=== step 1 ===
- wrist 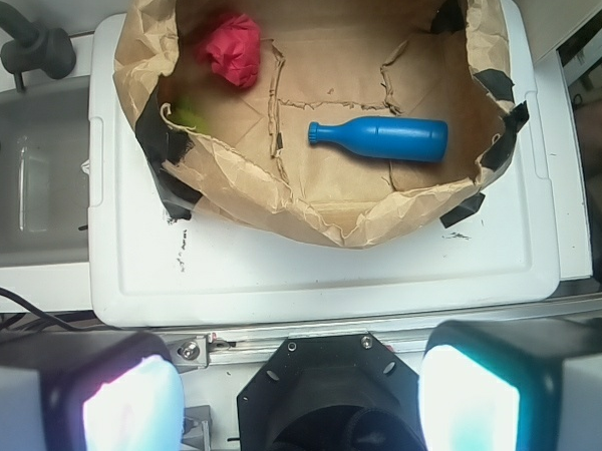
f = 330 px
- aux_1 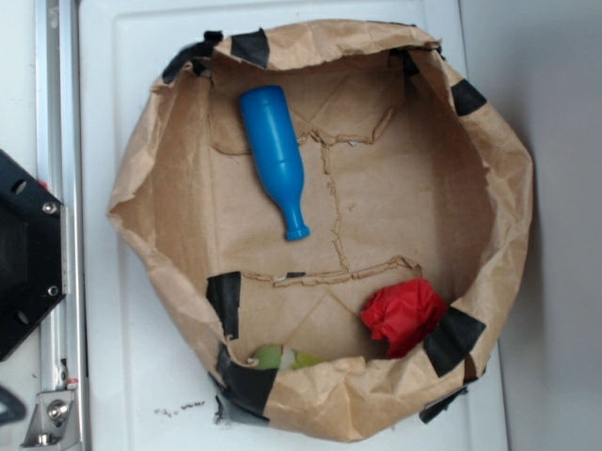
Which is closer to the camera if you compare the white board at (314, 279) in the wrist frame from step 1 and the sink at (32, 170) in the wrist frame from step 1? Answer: white board
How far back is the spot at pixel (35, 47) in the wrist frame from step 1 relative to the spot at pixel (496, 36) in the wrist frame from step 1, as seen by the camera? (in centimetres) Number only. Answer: 8.9
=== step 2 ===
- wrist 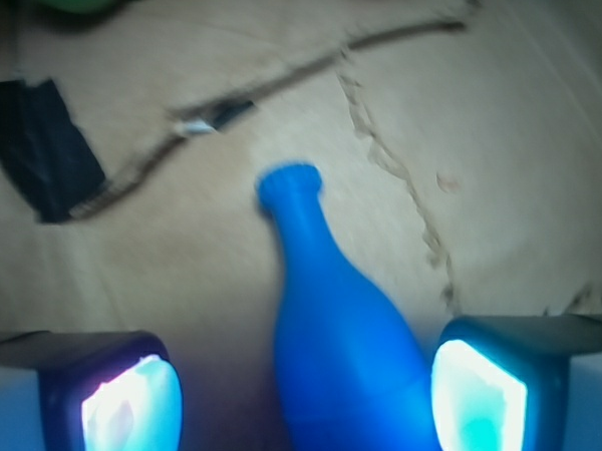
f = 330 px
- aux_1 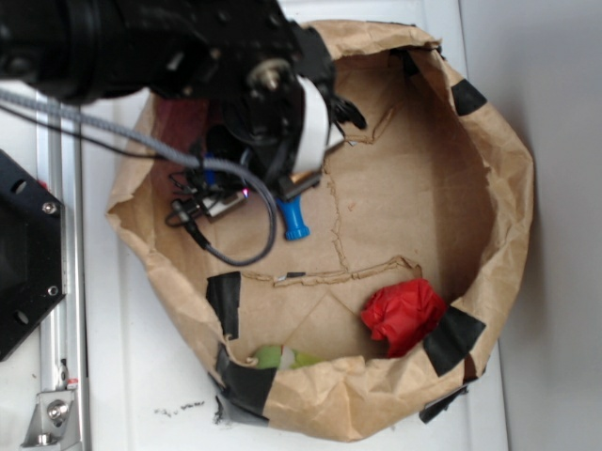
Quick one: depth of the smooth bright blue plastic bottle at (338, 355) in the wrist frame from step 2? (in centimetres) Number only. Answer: 6.8
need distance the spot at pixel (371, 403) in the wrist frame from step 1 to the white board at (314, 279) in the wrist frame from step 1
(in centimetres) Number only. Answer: 10.7
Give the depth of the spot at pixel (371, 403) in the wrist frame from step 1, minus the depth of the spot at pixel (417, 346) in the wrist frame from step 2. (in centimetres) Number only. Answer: 12.9
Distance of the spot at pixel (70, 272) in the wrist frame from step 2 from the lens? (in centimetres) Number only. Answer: 9.2
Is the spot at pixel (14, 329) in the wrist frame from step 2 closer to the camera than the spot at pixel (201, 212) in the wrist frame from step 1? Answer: Yes
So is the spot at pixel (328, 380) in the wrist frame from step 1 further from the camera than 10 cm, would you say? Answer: Yes
